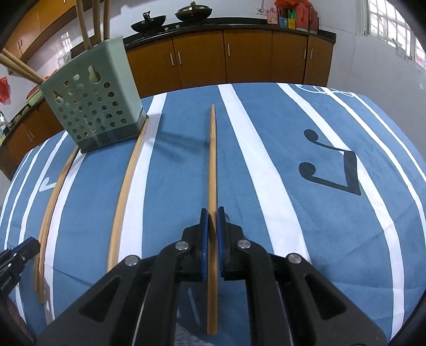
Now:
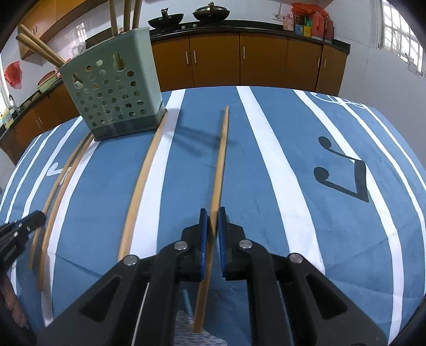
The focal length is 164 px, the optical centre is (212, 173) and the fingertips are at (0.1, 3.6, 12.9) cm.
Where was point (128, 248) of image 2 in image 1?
[116, 259]
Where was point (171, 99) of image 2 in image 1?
[153, 104]
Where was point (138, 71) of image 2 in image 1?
[114, 82]
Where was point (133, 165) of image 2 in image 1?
[117, 176]
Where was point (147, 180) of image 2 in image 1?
[130, 190]
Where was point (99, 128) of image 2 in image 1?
[83, 141]
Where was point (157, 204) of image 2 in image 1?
[140, 214]
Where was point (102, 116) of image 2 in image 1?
[86, 128]
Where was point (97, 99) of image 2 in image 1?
[79, 112]
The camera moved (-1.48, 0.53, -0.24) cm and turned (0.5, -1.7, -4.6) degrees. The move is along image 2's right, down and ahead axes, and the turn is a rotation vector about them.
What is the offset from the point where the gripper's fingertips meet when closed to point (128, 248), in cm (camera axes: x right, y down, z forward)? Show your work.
Same point in image 1: (116, 259)
Lens distortion: too large to triangulate
Estimated depth ≈ 11.3 cm
Right of the camera ≈ -6.9 cm
Down from the camera ≈ 6.2 cm
Offset = (right, down, depth) - fingertips = (-6.9, 6.2, 11.3) - (0.1, 3.6, 12.9) = (-7.0, 2.6, -1.6) cm
Between the fingers? no
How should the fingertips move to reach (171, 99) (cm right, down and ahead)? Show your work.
Same point in image 1: (153, 104)
Lens distortion: too large to triangulate
Estimated depth ≈ 27.6 cm
Right of the camera ≈ -7.5 cm
Down from the camera ≈ -13.7 cm
Offset = (right, down, depth) - fingertips = (-7.5, -13.7, 27.6) - (0.1, 3.6, 12.9) = (-7.6, -17.3, 14.7) cm
Between the fingers? no
